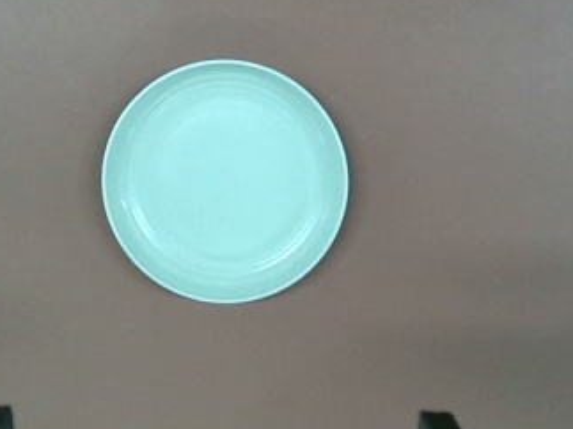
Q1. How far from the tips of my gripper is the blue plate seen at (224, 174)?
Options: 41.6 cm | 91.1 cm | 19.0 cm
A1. 41.6 cm

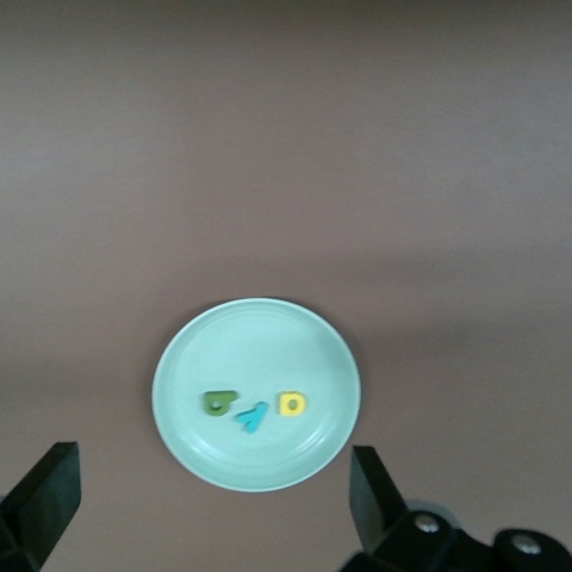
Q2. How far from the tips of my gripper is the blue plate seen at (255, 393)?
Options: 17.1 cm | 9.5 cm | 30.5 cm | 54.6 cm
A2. 30.5 cm

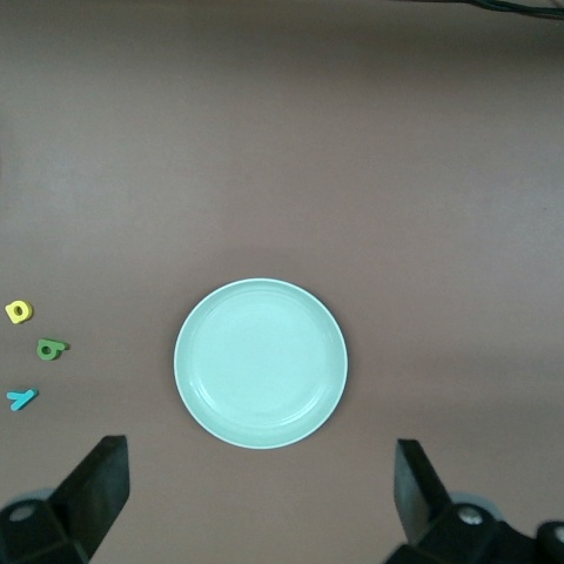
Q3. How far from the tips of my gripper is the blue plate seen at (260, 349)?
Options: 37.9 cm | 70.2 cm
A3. 37.9 cm

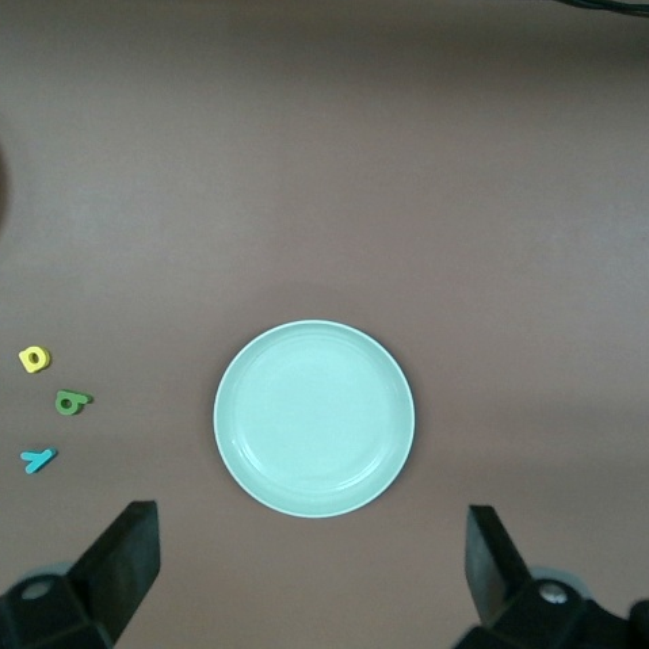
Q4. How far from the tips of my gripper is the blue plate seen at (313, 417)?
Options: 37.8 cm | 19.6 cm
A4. 37.8 cm

